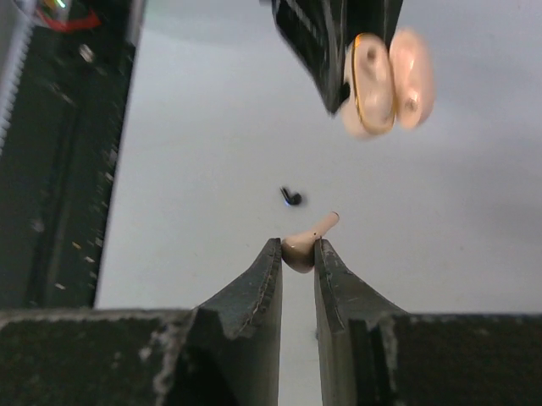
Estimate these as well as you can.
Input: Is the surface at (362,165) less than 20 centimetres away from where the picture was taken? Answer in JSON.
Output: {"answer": false}
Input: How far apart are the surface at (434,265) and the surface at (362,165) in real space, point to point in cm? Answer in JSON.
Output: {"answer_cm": 16.7}
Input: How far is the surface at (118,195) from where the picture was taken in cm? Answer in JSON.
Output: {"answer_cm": 43.8}
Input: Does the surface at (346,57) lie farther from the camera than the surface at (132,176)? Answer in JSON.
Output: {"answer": false}
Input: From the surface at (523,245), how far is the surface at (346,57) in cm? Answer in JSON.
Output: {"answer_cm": 46.6}
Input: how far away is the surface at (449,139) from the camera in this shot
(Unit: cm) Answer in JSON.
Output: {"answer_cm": 51.6}
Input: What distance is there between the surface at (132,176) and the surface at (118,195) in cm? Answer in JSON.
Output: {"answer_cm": 2.8}
